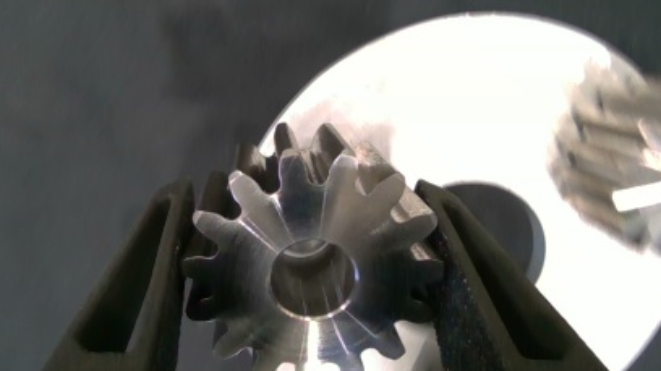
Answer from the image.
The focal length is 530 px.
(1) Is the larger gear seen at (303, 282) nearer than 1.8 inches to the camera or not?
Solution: No.
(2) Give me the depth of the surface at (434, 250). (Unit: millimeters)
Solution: Around 109 millimeters.
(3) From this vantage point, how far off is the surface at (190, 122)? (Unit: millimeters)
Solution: Around 148 millimeters.
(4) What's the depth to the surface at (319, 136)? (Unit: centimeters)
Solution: Around 11.8 centimeters.
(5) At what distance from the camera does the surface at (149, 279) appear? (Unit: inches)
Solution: Around 3.5 inches.
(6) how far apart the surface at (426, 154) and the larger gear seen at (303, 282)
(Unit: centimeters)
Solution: Around 6.3 centimeters.
